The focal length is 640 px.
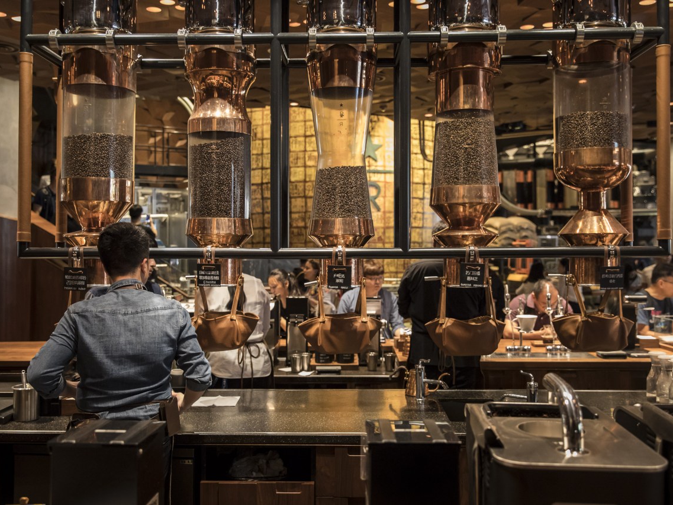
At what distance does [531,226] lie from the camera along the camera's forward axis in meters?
11.5

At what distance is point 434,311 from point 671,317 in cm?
248

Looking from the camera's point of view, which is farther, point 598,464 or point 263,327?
point 263,327

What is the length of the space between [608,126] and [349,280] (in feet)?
2.57

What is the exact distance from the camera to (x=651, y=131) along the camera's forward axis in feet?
36.5

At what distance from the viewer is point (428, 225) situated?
9.88 meters

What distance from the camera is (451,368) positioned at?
4.53m

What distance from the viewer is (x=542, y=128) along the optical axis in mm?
11101

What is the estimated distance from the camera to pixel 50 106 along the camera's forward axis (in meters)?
11.9

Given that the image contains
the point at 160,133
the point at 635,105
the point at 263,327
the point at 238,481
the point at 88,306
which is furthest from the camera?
the point at 160,133

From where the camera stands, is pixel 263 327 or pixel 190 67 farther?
pixel 263 327

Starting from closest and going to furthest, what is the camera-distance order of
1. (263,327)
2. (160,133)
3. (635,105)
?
(263,327), (635,105), (160,133)

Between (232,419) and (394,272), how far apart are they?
24.0 ft

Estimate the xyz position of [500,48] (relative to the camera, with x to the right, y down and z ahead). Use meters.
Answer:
(0.44, -0.54, 1.71)

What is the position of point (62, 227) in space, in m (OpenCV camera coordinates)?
(-0.86, -0.08, 2.01)

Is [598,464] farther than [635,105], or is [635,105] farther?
[635,105]

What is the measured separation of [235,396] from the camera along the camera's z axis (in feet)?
10.1

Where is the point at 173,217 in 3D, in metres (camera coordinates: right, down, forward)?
(-2.93, -0.63, 11.44)

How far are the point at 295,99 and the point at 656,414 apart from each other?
7.55 meters

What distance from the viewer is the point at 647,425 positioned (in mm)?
1348

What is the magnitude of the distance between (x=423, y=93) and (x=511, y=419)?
716 centimetres

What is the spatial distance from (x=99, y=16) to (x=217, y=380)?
305cm

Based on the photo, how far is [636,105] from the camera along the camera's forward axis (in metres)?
9.24
